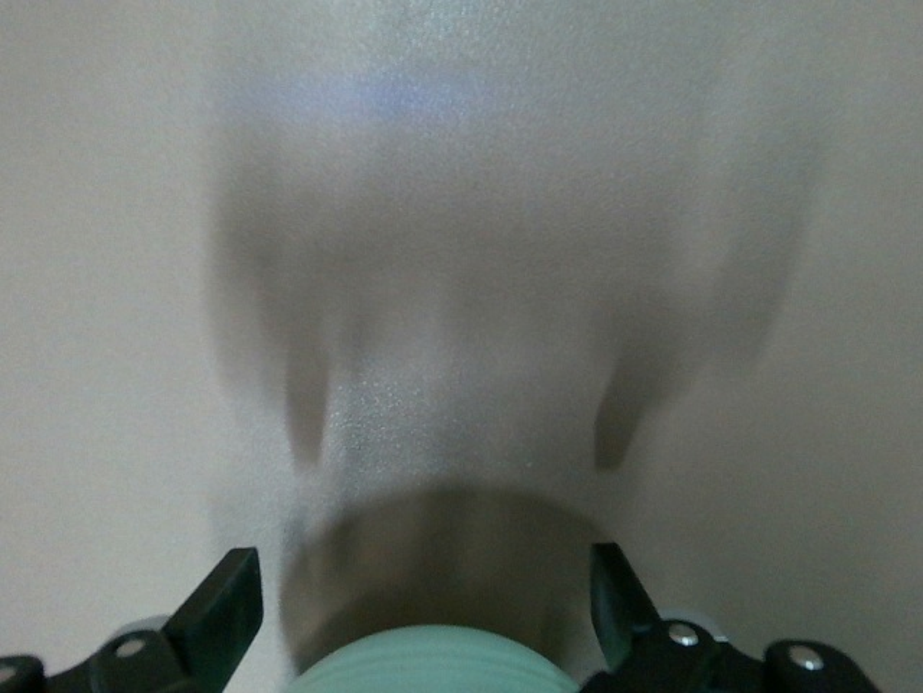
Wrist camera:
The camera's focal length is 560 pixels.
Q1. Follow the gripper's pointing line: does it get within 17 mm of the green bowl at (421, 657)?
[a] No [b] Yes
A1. a

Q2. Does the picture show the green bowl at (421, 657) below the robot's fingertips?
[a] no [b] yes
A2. b

